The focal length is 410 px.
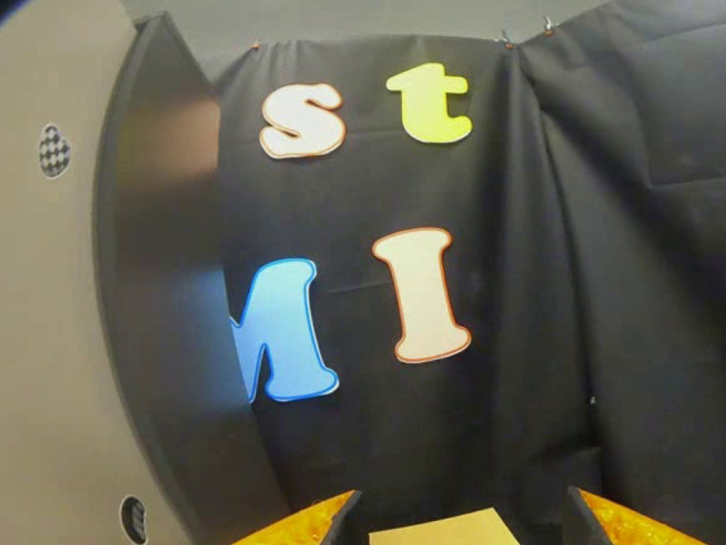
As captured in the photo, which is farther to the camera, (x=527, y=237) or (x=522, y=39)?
(x=522, y=39)

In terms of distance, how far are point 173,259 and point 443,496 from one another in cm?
76.5

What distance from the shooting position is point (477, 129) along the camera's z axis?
90.4 centimetres

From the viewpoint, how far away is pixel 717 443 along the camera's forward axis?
16.46 inches

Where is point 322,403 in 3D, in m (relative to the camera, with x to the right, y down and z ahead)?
(-0.091, 0.290, 0.770)

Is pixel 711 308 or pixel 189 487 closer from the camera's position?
pixel 189 487

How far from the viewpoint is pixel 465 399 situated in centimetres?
79.0

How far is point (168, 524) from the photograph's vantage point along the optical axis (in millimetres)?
244

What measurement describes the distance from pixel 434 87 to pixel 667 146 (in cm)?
59.4

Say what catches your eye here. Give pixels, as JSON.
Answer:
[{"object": "opened door", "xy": [20, 348]}]

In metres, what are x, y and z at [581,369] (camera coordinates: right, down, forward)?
(0.439, 0.216, 0.704)

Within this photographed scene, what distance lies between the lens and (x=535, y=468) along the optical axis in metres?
0.737

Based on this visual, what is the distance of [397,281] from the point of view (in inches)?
32.33

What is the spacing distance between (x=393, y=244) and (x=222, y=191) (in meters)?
0.391

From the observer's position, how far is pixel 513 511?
2.443ft

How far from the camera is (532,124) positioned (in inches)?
33.19

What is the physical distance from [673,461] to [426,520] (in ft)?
1.841

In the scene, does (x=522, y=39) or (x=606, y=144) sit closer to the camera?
(x=606, y=144)
